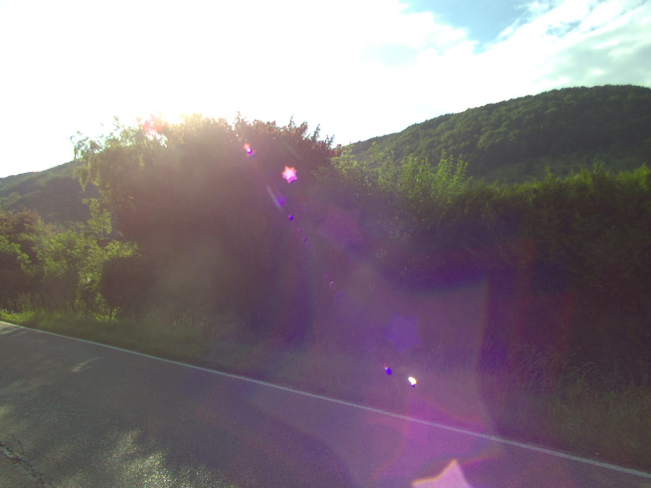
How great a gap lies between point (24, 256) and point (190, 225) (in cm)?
1421

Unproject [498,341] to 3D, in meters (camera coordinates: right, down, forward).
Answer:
(3.27, 1.80, 9.14)

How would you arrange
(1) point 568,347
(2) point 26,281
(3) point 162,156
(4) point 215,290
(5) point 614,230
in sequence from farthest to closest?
1. (2) point 26,281
2. (3) point 162,156
3. (4) point 215,290
4. (1) point 568,347
5. (5) point 614,230

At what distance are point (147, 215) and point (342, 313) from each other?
6989mm

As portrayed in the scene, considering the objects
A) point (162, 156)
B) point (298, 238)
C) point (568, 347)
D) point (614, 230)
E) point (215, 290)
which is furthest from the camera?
point (162, 156)

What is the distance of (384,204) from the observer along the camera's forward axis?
408 inches

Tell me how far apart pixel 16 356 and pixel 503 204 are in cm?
893

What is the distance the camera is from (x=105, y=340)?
369 inches

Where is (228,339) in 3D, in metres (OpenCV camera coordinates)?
(-2.32, 2.23, 11.41)

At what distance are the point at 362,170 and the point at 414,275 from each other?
262 centimetres

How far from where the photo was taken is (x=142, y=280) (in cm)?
1471

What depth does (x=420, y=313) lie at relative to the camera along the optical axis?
10.1 meters

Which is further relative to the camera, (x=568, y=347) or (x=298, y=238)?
(x=298, y=238)

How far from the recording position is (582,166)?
27.7 ft

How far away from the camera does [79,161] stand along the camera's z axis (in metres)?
22.3

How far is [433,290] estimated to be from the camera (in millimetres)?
10109

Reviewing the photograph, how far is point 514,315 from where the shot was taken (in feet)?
29.5

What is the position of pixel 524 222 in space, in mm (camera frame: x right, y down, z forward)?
(3611, -377, 8818)

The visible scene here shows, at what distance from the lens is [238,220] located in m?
13.7

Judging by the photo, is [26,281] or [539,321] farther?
[26,281]

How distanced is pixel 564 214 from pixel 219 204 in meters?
9.57

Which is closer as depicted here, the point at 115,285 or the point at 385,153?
the point at 385,153

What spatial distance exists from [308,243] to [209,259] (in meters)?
5.37
